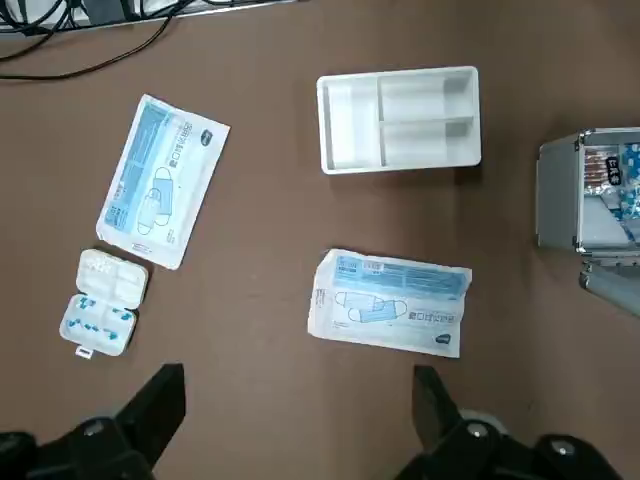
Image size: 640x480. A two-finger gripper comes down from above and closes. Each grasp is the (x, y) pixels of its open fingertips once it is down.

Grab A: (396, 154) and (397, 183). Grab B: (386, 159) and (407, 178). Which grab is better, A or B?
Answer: A

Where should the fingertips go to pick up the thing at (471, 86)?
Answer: [[393, 69], [394, 91]]

